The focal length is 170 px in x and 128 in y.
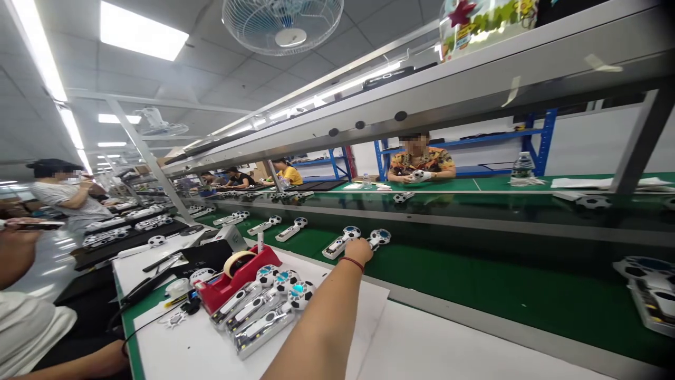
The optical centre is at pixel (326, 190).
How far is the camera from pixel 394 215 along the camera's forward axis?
75.0cm

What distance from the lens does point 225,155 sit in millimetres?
549

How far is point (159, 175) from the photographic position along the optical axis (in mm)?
1105

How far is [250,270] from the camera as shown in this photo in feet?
1.460

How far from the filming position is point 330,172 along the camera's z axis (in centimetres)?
525.2

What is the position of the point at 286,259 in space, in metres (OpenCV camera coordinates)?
(-0.136, 0.307, 0.560)

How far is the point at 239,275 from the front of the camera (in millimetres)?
429

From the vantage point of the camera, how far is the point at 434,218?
2.237ft

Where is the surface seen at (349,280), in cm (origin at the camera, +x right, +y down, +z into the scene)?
(4.1, 21.1, 29.3)

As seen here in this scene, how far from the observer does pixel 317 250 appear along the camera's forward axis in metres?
0.588

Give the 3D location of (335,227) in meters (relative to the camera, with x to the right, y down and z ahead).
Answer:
(0.041, 0.231, 0.784)

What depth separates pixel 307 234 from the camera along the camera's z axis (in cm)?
74.4

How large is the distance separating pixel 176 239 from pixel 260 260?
0.803 meters
